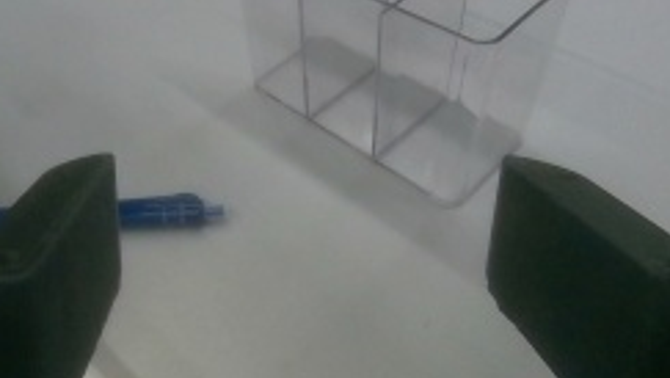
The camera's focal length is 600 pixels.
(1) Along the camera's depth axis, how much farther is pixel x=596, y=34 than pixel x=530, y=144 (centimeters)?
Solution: 5.2 cm
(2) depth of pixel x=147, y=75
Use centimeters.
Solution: 32.0 cm
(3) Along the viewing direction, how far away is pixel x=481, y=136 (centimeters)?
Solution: 23.3 cm
